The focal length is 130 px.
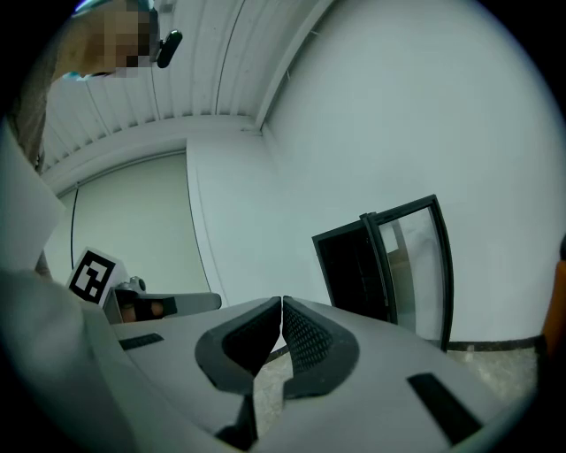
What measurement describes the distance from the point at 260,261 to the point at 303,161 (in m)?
1.029

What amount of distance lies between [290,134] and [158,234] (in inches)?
66.42

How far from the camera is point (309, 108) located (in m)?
0.955

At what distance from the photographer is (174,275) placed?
0.992 metres

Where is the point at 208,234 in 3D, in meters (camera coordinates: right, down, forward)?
(-0.657, 0.060, 1.089)

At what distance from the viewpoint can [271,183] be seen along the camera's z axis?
4.875ft

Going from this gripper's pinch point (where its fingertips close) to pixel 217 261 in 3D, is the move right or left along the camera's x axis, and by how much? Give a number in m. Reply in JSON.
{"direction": "left", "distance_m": 0.549}

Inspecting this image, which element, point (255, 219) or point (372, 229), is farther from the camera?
point (255, 219)

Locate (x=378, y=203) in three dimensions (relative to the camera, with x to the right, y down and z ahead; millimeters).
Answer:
(590, -154, 707)

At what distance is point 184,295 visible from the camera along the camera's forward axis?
0.432 ft

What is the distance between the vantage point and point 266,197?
1.415 m

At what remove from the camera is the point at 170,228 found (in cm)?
107.8

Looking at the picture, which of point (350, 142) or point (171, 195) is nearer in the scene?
point (350, 142)

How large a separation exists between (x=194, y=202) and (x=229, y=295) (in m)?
0.911

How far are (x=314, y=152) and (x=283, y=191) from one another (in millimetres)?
591

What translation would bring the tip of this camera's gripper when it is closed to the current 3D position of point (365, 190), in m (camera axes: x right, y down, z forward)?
(0.544, -0.296, 0.658)

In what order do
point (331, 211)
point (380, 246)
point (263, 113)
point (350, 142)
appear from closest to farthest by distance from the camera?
point (380, 246)
point (350, 142)
point (331, 211)
point (263, 113)

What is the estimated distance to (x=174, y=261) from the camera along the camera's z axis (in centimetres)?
102.4

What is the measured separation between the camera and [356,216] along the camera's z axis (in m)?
0.863

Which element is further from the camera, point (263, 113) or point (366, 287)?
point (263, 113)

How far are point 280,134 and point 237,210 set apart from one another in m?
1.023

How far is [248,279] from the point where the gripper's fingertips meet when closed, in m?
1.137

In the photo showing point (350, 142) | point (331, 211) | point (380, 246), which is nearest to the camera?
point (380, 246)

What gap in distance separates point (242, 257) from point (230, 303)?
0.411 meters

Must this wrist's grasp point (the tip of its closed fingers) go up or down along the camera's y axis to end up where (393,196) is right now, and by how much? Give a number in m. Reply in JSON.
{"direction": "up", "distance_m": 0.232}

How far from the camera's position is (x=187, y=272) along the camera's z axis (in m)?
1.044

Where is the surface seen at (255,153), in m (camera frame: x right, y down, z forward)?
(-0.344, -0.936, 1.526)
